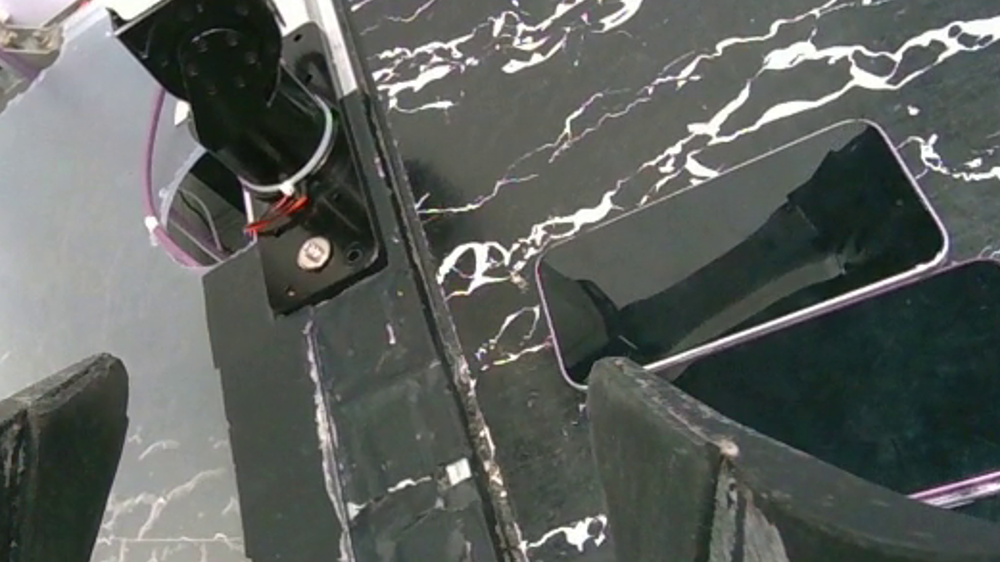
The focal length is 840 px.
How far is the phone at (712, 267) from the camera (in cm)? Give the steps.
True size ≈ 14.6 cm
Edges: (554, 333), (914, 184)
Size in pixels = sqrt((914 - 554)^2 + (333 - 184)^2) = 390 px
Distance from the camera = focal length * true size / size in pixels = 840 * 14.6 / 390 = 31.4 cm
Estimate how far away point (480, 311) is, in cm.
38.3
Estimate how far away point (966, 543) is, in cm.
6.3
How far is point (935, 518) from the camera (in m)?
0.076
